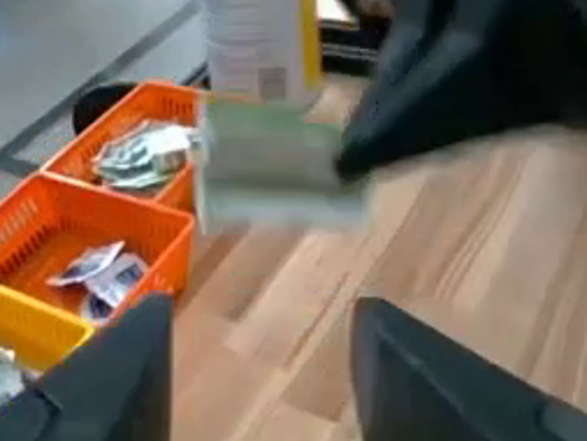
depth reading for the spot at 140,182 (millimeters):
560
the spot at 506,265 / the spot at 42,47 distance (millimeters):
2608
the spot at 506,265 depth (millimeters):
534
camera range to the spot at 583,312 (millimeters):
497
